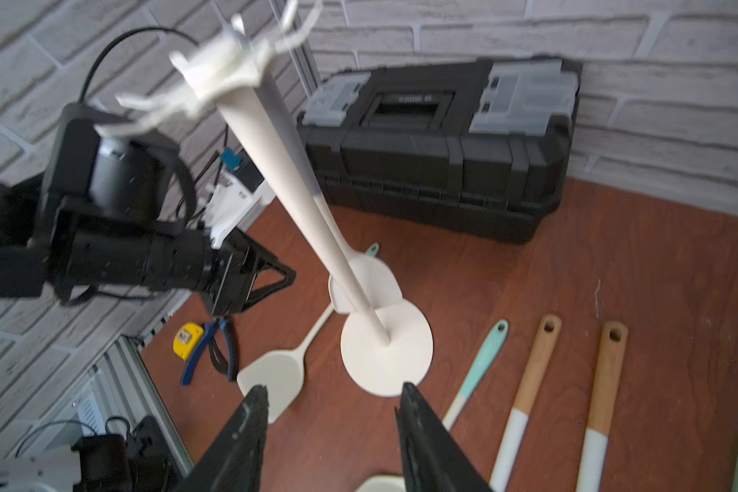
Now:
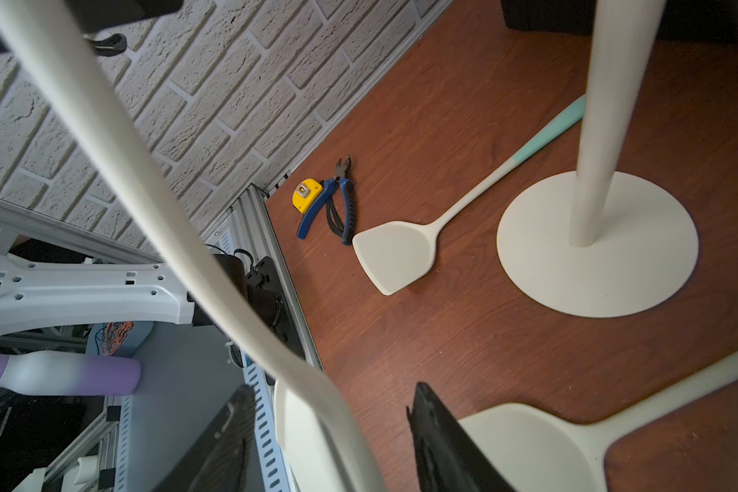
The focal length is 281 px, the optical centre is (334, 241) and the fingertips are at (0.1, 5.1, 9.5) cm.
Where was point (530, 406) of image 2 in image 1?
[380, 475]
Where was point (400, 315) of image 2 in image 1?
[286, 436]
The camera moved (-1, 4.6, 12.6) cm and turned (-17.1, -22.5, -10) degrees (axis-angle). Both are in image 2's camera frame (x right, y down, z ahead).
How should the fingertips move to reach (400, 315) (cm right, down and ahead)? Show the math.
In image 1: (286, 436)
Lens distortion: small, but non-square pixels can throw off triangulation
Depth ≈ 34.2 cm
Right of the camera ≈ 8.1 cm
Down from the camera ≈ 8.4 cm
Offset = (right, down, depth) - fingertips = (8.1, 8.4, 34.2) - (0.1, 5.1, 9.5) = (8.0, 3.3, 24.7) cm
Between the fingers? no
